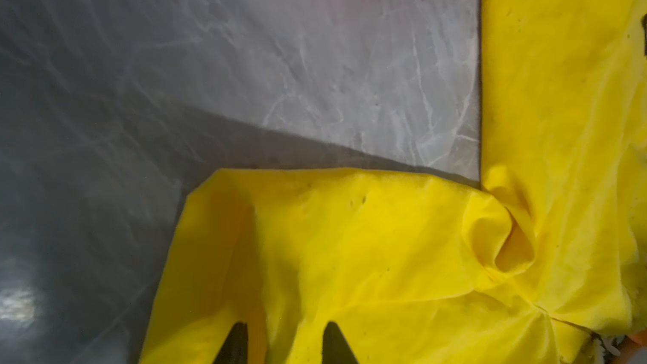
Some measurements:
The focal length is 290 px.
Prompt: How far are the fingers' ends from the yellow shorts at (x=381, y=249), in mm? Number only.
Response: 65

